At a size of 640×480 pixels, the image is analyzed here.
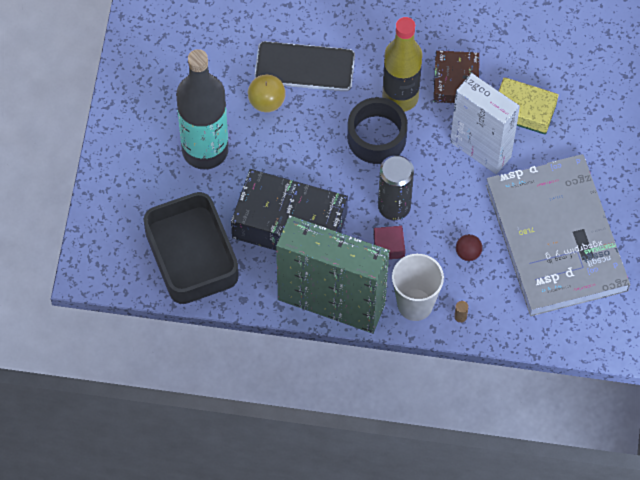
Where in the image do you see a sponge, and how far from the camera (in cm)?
(531, 104), 402.9 cm

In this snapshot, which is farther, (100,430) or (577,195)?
(577,195)

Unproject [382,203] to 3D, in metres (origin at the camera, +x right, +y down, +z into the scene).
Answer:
(0.099, -0.058, 3.940)

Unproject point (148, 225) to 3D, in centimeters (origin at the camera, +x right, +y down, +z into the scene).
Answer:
(-26.9, -2.3, 392.3)

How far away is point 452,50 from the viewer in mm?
4111

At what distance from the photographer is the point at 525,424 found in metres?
4.845

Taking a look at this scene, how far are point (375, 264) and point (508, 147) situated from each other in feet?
1.240

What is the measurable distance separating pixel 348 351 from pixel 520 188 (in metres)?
1.014

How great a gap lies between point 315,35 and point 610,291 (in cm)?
65.6

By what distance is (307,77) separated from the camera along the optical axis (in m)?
4.079

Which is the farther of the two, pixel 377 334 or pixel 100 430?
pixel 377 334

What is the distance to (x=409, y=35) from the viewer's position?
3.866m

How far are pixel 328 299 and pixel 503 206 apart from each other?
0.335m

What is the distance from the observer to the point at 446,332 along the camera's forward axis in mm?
3900

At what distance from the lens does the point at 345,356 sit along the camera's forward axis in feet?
16.085

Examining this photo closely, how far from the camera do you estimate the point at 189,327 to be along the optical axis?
492.7cm

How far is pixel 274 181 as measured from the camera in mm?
3936

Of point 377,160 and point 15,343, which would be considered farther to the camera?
point 15,343

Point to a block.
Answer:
(390,240)
